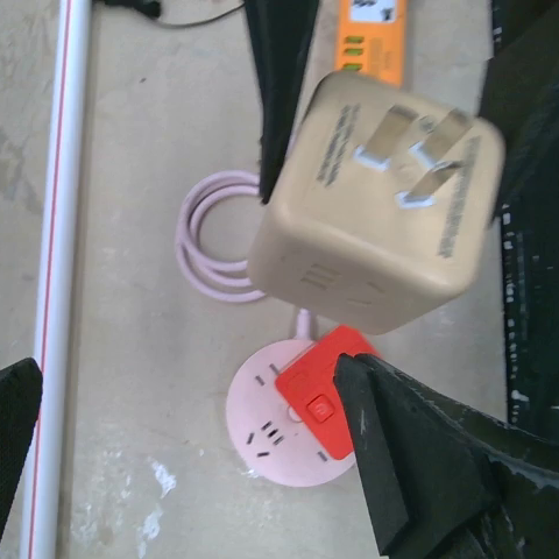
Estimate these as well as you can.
To head to the round pink socket, should the beige square plug block seen at x=367, y=247 move down or up in the image? Return JSON. -> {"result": "down"}
Is the beige square plug block seen at x=367, y=247 located left or right of the gripper in the camera view? Return JSON. -> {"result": "right"}
which direction should the gripper slide sideways so it gets farther from the round pink socket? Return JSON. -> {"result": "left"}
